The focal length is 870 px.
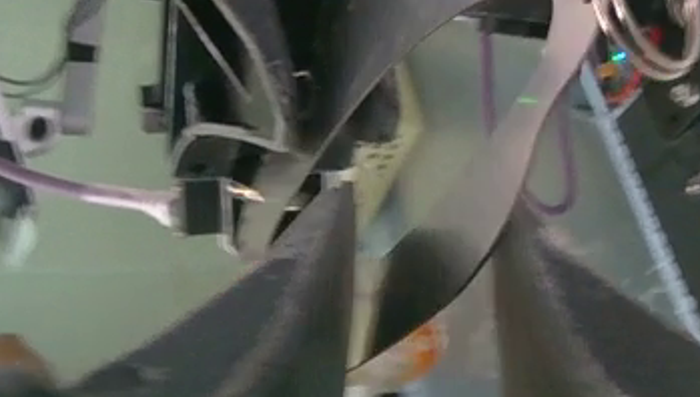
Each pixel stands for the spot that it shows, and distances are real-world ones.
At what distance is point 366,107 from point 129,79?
2.509 feet

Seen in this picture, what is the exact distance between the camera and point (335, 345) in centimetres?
13.1

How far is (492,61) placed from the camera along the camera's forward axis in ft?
2.31

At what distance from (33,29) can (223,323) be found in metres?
0.82

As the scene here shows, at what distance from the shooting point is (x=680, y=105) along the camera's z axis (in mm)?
500

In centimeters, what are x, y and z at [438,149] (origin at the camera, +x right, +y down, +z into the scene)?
(8.2, -4.6, 79.1)

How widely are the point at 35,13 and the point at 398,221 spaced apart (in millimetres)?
399

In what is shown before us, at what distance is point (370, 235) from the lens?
36.20 inches

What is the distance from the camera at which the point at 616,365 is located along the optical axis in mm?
75

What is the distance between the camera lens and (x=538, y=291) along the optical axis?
102 mm

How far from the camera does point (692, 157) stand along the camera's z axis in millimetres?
491

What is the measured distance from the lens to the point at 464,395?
2.402 ft

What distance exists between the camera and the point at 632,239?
54.2 cm

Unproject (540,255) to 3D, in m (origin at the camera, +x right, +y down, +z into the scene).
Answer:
(0.024, 0.007, 0.109)

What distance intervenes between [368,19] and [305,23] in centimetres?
4.8

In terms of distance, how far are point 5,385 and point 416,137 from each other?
789mm

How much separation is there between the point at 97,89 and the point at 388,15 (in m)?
0.72

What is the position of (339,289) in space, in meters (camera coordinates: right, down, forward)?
(-0.001, 0.013, 0.132)
